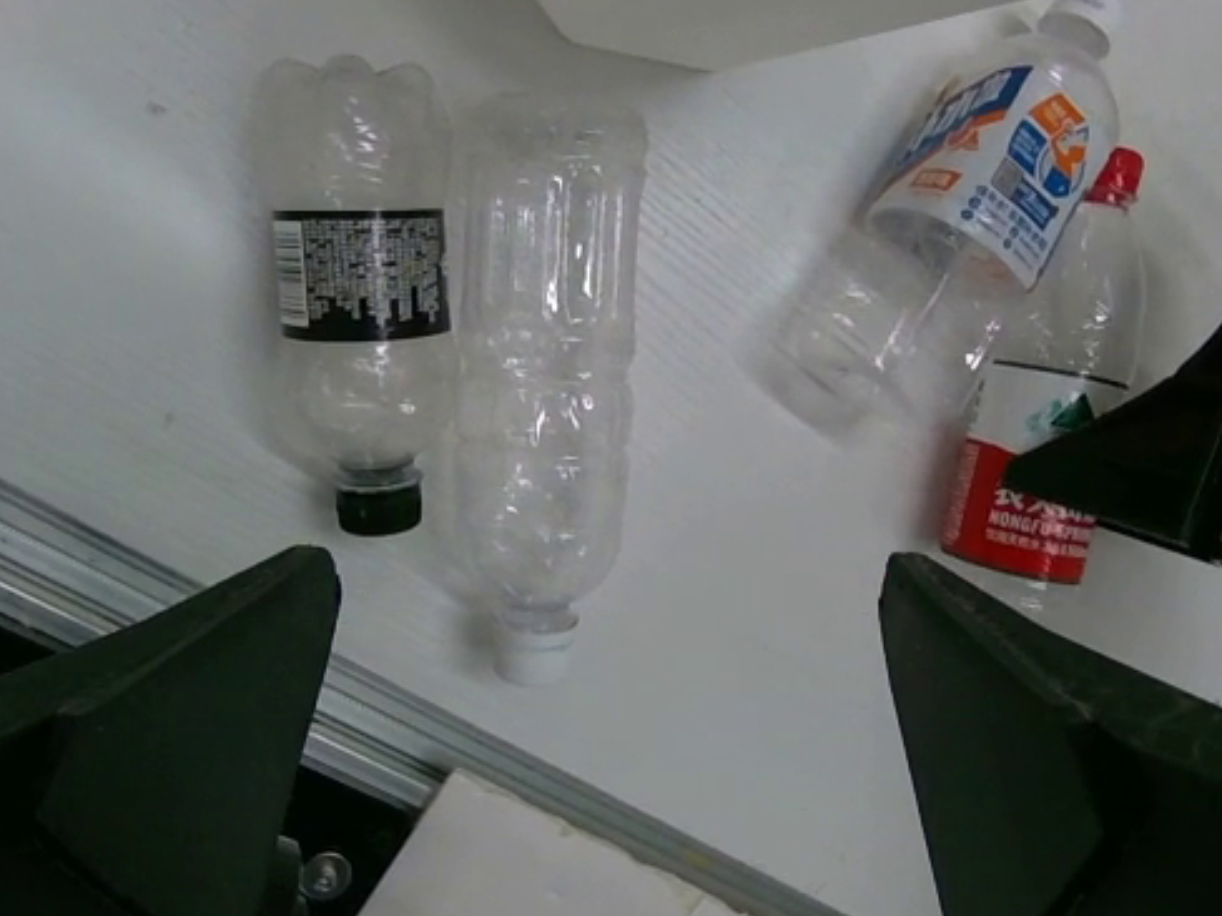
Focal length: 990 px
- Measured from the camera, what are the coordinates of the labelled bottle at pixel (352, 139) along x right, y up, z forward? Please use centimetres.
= -8.8, 9.9, 30.2
